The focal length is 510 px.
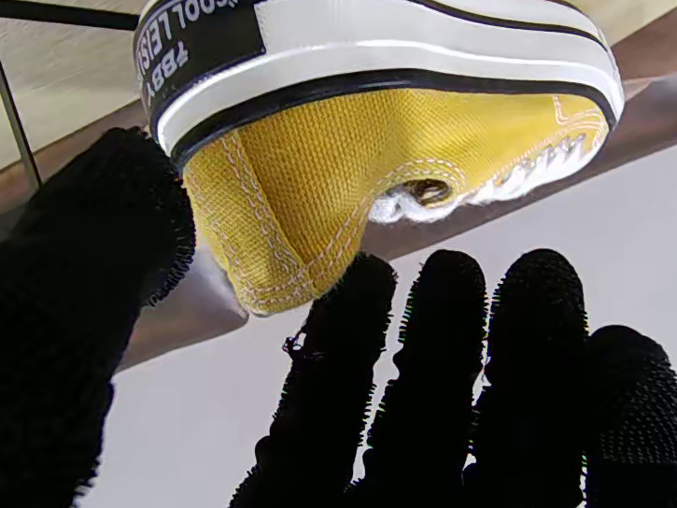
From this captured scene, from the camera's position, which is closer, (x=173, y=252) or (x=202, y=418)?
(x=173, y=252)

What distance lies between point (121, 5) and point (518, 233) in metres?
0.31

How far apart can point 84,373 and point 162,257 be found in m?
0.02

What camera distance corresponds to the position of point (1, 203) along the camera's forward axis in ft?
1.79

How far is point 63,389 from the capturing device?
6.2 centimetres

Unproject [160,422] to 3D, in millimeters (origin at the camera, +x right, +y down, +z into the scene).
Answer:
(-159, 152, 467)

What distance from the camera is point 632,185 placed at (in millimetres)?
331

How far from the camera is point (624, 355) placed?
9.3cm

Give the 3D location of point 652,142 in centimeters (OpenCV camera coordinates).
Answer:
(21.1, -7.5, 33.0)

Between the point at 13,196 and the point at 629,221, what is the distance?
0.56m

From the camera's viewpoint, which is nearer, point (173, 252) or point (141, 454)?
point (173, 252)

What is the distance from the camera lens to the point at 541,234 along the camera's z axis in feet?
1.14

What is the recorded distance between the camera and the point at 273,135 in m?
0.12

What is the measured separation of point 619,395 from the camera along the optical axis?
91 mm

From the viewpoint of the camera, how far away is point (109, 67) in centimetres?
40.8

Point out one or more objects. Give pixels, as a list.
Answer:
- shoe [372,125]

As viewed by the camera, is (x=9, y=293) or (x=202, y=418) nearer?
(x=9, y=293)
